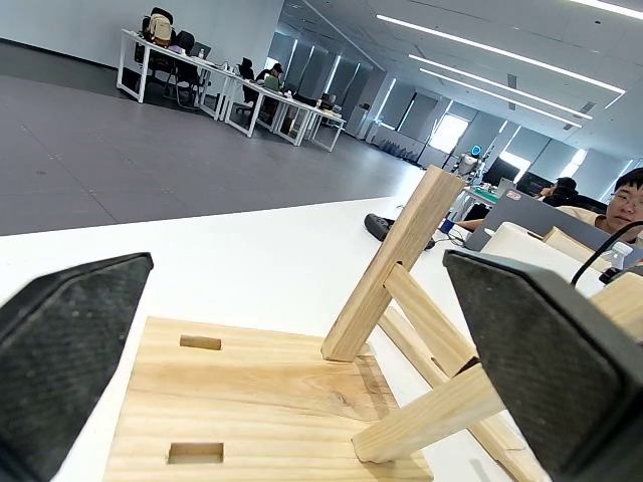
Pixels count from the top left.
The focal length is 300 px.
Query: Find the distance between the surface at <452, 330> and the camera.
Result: 20.9 centimetres
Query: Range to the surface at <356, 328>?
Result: 28.6 centimetres
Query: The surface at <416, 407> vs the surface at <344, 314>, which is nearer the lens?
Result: The surface at <416, 407>
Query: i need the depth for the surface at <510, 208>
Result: 93.4 centimetres
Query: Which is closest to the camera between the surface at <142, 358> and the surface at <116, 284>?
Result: The surface at <116, 284>
